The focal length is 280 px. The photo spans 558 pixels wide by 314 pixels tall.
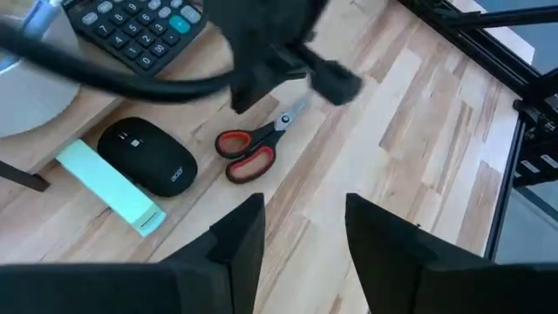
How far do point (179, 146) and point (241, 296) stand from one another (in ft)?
1.004

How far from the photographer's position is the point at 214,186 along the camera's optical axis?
1.187ft

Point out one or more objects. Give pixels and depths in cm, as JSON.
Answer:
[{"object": "black computer mouse", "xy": [149, 155], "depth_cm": 32.6}, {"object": "mint green bar", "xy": [112, 187], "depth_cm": 28.6}]

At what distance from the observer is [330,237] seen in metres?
0.386

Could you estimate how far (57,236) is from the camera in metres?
0.294

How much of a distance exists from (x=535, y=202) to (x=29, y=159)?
2.577 m

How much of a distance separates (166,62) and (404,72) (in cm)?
43.3

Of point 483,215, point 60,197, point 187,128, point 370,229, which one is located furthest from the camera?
point 483,215

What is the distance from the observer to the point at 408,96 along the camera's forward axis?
52.5 cm

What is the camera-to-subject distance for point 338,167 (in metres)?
0.428

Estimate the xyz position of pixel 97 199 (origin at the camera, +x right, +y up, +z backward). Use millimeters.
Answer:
(-208, -45, -316)

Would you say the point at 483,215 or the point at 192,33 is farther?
the point at 483,215

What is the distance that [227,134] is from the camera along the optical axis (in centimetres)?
38.1

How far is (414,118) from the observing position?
511mm

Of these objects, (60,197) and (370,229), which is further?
(60,197)

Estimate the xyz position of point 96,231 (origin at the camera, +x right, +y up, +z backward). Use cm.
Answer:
(-20.2, -7.9, -30.6)

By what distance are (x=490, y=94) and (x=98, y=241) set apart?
0.754m

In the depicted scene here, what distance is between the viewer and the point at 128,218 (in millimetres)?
279
